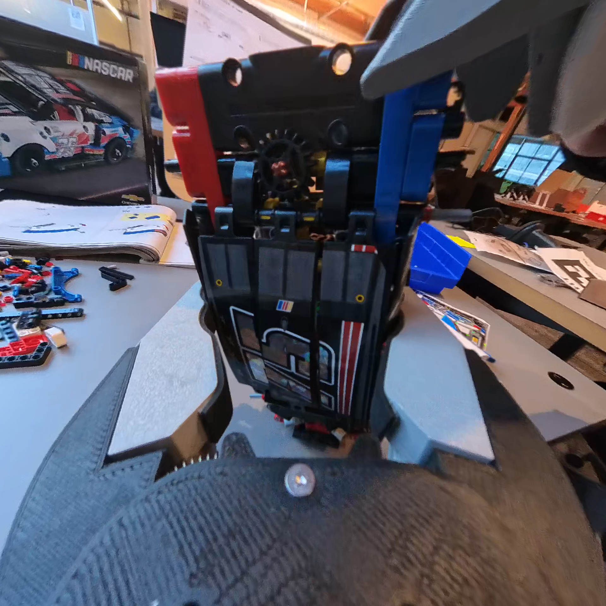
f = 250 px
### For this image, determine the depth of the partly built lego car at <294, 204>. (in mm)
89 mm.

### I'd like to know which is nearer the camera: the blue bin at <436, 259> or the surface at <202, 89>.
The surface at <202, 89>.

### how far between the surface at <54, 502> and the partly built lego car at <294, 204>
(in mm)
~95 mm

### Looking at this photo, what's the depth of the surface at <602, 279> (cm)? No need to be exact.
It's roughly 64 cm from the lens.

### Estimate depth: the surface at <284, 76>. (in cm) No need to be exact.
7 cm.

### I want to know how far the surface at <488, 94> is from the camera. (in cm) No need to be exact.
Approximately 10 cm.

